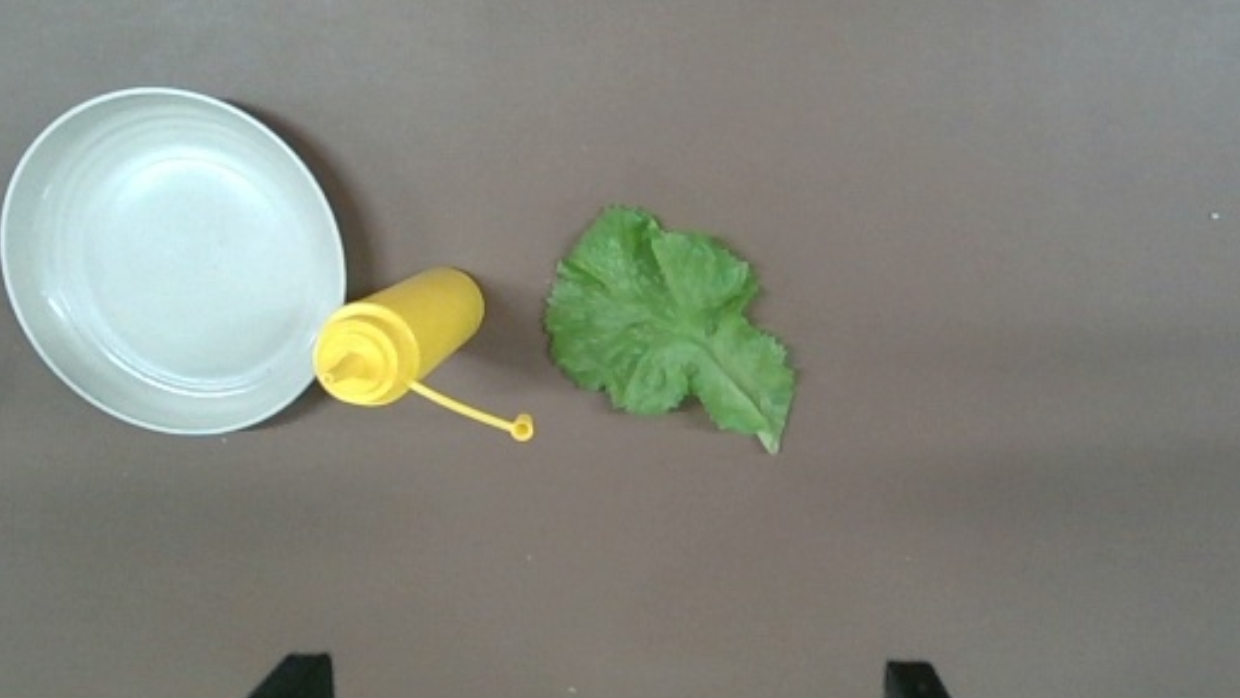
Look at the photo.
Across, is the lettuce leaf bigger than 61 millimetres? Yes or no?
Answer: yes
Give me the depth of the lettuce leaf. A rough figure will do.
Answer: It's 543 millimetres away.
